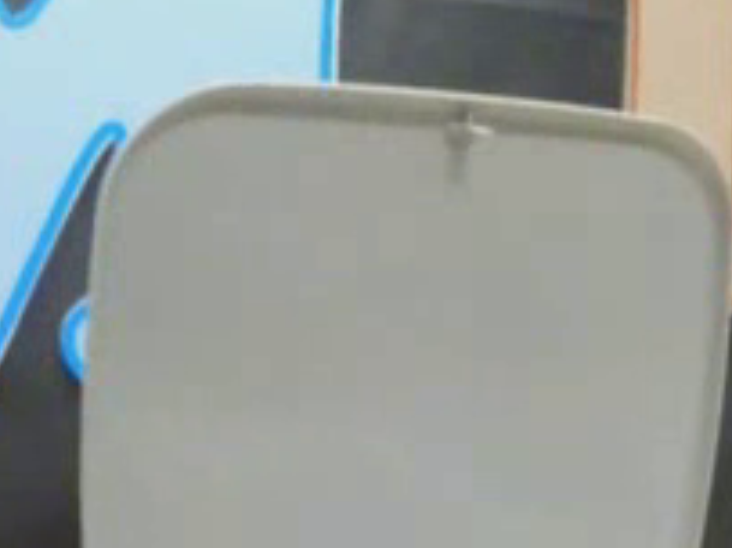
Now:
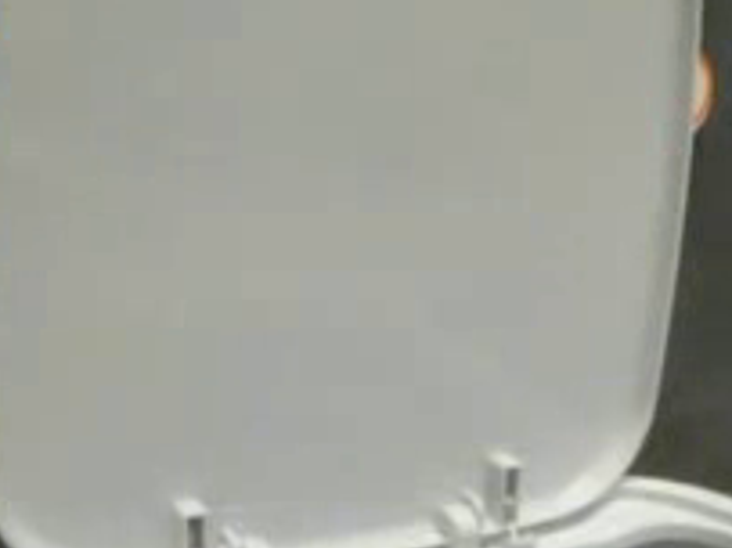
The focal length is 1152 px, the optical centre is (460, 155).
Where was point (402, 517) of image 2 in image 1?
out of view
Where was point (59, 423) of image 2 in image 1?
out of view
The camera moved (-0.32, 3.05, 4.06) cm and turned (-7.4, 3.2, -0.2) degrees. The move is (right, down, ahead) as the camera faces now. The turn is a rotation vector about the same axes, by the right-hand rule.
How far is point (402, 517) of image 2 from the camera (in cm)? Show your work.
Same point in image 1: out of view, so can't triangulate
Depth by eye ≈ 28.7 cm
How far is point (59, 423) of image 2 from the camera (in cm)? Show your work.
Same point in image 1: out of view, so can't triangulate
Depth by eye ≈ 24.1 cm
